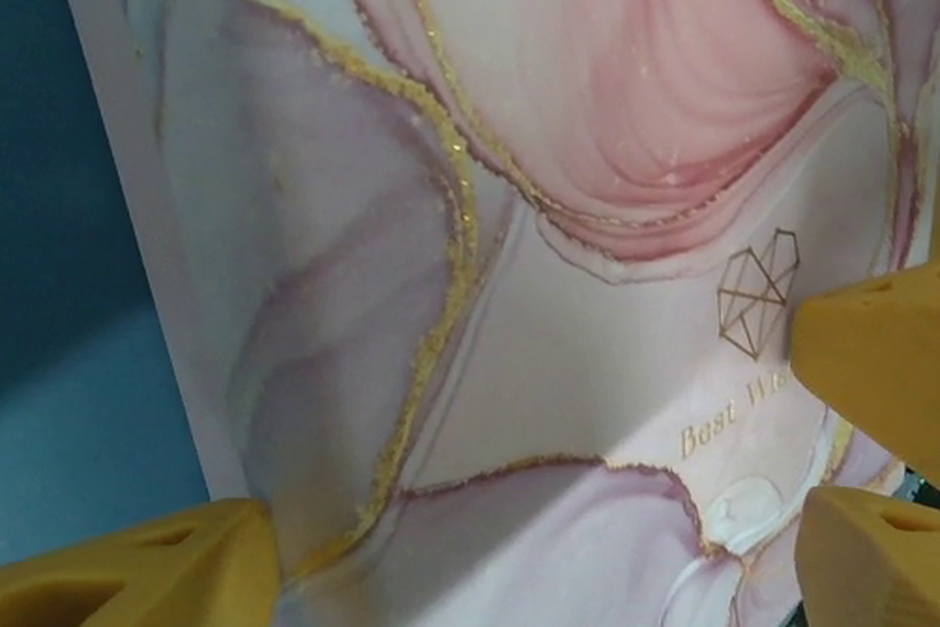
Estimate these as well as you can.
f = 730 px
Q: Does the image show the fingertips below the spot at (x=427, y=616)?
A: No.
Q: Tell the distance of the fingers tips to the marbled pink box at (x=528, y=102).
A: 0.053m.
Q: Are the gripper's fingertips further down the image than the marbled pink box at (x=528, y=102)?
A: Yes.
